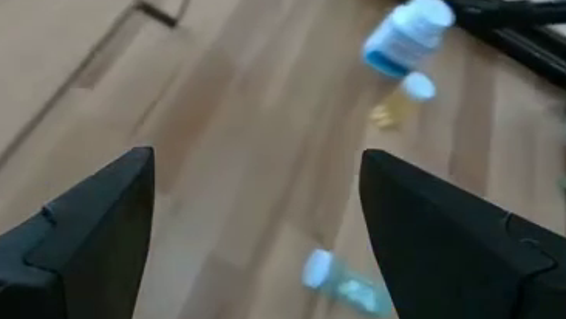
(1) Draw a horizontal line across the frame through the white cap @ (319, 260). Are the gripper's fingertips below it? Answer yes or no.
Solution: No.
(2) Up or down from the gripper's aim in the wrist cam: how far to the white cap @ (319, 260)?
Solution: The white cap @ (319, 260) is 19.0 cm down.
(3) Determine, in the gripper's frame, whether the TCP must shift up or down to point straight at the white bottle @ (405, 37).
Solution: Move down.
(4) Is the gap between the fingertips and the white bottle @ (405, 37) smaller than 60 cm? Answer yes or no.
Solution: yes
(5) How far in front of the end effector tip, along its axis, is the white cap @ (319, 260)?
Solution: Approximately 20.4 cm.
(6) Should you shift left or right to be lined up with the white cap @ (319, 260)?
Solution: Looks like right.
